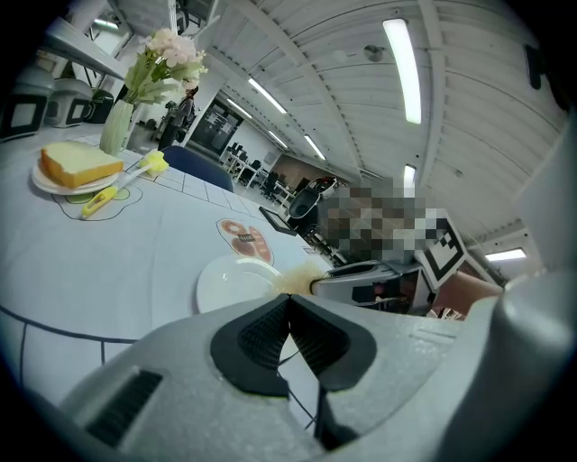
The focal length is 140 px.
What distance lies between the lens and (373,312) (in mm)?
63

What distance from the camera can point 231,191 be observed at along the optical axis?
0.52m

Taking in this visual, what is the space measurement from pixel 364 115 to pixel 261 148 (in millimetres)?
3358

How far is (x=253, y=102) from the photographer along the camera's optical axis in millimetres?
3444

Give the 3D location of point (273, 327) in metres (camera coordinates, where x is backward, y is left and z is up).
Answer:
(-0.078, 0.010, -0.066)

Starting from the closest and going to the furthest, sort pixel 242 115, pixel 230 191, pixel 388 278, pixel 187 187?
pixel 388 278
pixel 187 187
pixel 230 191
pixel 242 115

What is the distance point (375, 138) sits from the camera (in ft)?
7.54

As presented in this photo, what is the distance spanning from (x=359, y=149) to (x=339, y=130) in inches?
31.99

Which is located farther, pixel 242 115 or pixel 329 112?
pixel 242 115

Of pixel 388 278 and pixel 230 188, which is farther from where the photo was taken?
pixel 230 188

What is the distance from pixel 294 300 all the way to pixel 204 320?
6.3cm

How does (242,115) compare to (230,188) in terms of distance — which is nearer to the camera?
(230,188)

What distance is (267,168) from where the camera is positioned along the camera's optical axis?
4396mm

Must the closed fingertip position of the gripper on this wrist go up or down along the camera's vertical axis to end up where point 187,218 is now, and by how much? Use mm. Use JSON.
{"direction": "up", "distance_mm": 69}

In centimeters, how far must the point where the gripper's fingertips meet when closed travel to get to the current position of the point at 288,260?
21.7

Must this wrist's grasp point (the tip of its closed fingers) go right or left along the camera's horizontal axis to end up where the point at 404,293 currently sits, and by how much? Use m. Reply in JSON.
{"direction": "right", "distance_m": 0.125}

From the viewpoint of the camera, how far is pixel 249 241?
284 mm

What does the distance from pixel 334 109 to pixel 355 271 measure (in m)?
3.27

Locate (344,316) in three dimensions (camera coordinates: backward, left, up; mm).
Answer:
(-65, -32, -50)

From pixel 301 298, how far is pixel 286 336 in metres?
0.04

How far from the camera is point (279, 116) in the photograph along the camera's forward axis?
3.54 m

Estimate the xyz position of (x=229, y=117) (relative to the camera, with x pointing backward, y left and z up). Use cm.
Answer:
(-378.4, 206.1, 384.7)

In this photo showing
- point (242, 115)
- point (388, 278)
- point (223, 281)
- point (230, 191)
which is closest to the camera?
point (388, 278)

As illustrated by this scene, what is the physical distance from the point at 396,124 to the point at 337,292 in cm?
291.3

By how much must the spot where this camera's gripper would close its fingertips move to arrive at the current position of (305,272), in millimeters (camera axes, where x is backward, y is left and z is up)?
(-67, -15, -7)

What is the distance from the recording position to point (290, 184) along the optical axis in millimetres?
4413

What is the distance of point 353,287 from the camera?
135 millimetres
